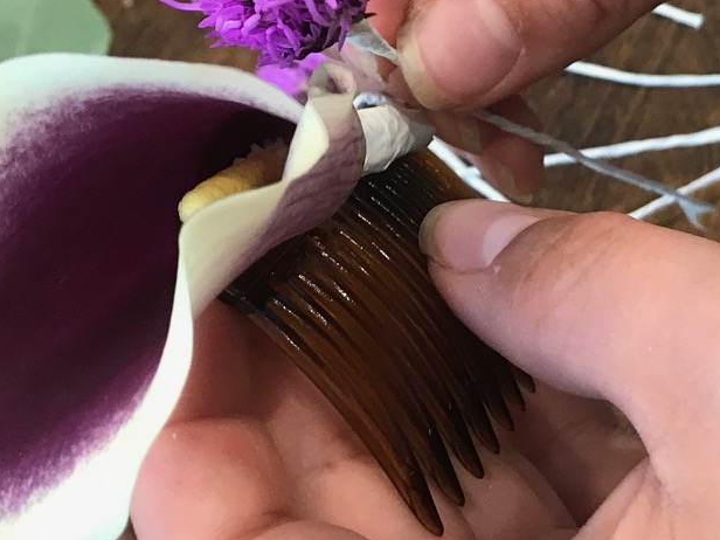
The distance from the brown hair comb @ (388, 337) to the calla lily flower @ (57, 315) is 2 inches.
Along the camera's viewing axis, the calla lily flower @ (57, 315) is 13 inches out.
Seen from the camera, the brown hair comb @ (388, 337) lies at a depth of 13 inches.
